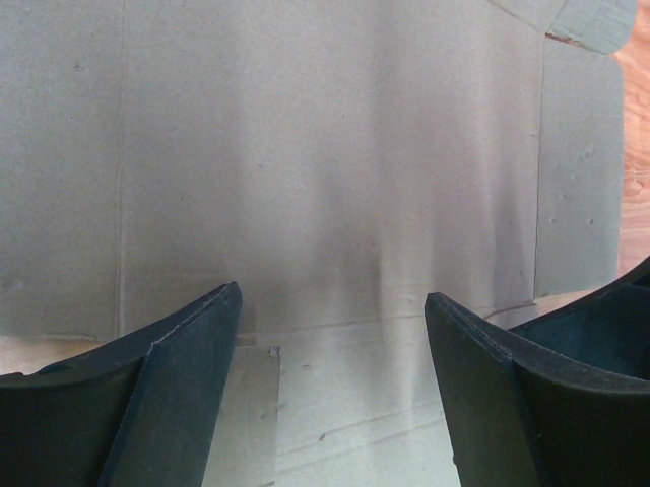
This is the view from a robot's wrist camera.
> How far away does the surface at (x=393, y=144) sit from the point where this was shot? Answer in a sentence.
In camera coordinates, the surface at (x=393, y=144) has a depth of 19.2 cm.
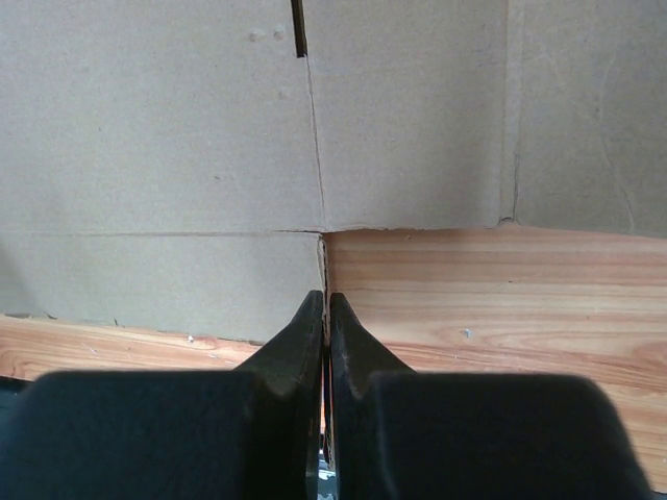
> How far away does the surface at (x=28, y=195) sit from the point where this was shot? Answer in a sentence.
In camera coordinates, the surface at (x=28, y=195) has a depth of 21.1 cm.
